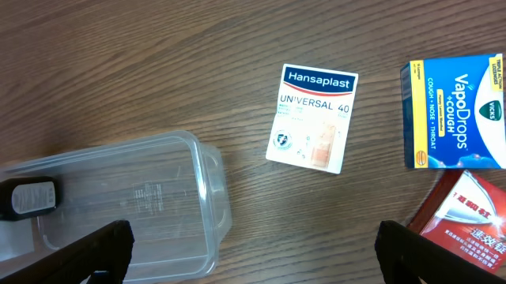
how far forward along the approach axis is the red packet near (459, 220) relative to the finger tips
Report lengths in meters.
0.121 meters.
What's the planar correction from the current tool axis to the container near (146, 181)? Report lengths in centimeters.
Left 14.1 centimeters; down 12.0 centimeters.
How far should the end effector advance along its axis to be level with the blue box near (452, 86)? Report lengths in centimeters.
18.2 centimeters.
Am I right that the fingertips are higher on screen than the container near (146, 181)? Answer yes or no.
No.
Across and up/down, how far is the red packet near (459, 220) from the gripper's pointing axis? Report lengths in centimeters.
Right 20.1 centimeters; down 10.0 centimeters.
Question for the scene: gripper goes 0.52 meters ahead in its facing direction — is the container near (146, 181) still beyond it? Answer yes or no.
No.
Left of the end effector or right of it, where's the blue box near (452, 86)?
Right.
